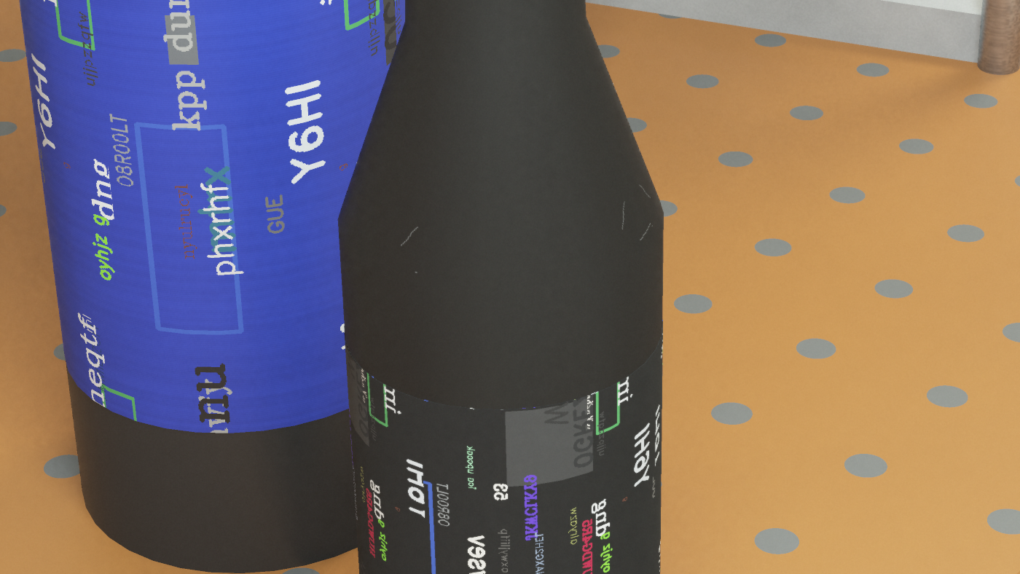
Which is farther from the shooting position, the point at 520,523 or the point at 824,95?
the point at 824,95

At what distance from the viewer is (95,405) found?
0.594 metres

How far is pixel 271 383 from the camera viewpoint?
1.888 ft

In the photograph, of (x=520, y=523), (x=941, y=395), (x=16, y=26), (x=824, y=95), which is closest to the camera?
(x=520, y=523)

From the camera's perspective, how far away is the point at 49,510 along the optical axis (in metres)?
0.625

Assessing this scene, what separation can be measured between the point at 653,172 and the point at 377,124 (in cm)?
33.7

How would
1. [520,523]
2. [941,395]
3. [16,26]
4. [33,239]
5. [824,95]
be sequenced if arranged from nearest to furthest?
[520,523] → [941,395] → [33,239] → [824,95] → [16,26]

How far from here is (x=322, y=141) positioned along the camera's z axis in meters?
0.552

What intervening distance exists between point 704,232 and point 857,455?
12.4 cm

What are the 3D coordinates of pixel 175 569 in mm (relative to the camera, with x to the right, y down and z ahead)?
(-80, 68, 602)

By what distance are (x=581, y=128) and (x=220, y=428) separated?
17.4cm

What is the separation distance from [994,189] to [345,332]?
1.138 ft

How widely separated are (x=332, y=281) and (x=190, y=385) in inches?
1.61

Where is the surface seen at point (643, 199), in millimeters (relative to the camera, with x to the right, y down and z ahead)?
(24, -16, 451)

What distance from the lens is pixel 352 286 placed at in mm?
455

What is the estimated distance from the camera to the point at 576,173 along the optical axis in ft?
1.432

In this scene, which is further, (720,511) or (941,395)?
(941,395)

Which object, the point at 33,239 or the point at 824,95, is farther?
the point at 824,95

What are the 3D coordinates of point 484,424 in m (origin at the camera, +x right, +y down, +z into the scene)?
(-0.005, 0.025, 0.449)

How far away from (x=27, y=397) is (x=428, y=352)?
0.832 feet

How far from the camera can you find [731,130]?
0.801 m

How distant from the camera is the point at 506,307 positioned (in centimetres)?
43.7

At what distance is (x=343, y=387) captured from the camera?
1.919ft
